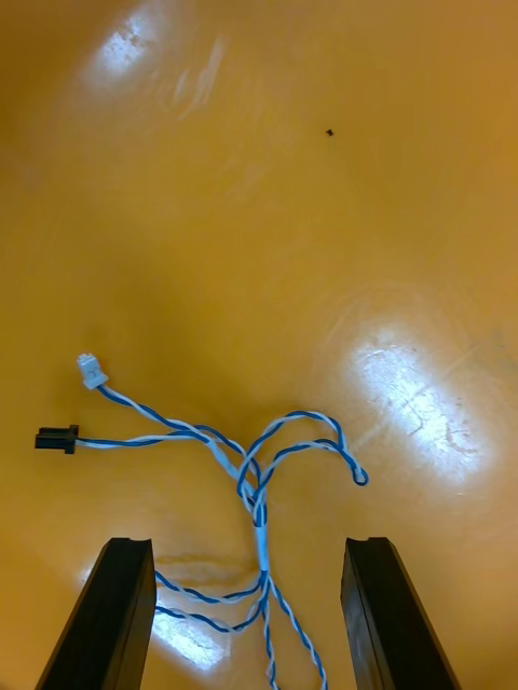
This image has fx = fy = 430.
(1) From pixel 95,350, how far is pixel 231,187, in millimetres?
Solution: About 60 mm.
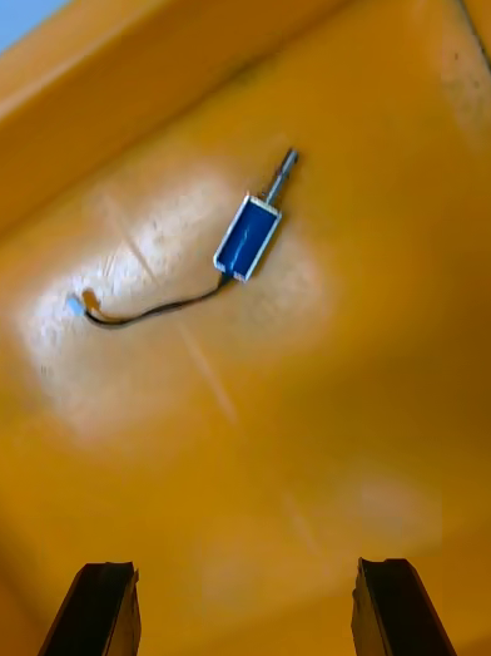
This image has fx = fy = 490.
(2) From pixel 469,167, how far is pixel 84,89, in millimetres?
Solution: About 141 mm.
